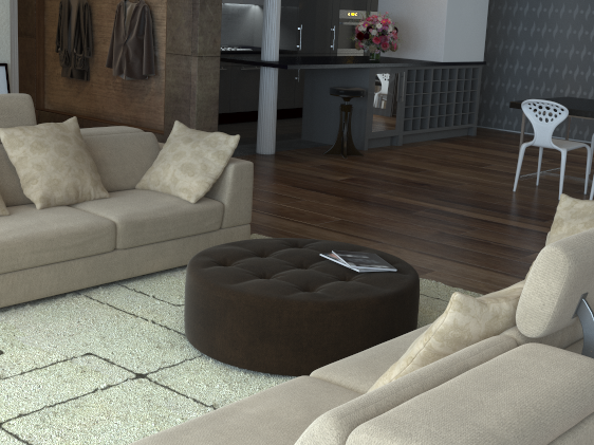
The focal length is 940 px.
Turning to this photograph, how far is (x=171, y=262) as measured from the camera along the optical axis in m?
5.15

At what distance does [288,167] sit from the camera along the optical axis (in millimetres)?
8789

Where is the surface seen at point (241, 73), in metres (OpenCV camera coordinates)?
(-0.69, -1.85, 11.58)

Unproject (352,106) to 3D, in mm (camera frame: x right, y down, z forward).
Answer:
(601, -1259, 10099)

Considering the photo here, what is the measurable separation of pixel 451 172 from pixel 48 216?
199 inches

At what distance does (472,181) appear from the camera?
8582 mm

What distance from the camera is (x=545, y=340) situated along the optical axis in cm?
255

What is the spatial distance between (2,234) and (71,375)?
984 mm

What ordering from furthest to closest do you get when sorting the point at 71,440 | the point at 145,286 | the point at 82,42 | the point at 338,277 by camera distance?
1. the point at 82,42
2. the point at 145,286
3. the point at 338,277
4. the point at 71,440

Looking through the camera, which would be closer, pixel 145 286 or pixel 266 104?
pixel 145 286

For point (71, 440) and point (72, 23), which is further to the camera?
point (72, 23)

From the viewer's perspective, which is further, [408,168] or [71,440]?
[408,168]

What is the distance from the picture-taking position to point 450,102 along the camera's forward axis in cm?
1129

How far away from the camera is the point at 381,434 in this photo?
184 cm

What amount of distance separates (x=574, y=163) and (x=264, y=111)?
3381mm

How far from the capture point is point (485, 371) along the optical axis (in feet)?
7.13

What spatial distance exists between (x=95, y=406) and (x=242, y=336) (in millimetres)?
656

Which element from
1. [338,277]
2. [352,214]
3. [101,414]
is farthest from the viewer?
[352,214]

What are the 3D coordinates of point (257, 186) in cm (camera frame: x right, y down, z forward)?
(-33, -30, 781)

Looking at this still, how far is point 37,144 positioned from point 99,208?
18.4 inches

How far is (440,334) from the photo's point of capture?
2.49 metres

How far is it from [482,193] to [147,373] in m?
4.82

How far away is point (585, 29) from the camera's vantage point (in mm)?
11515
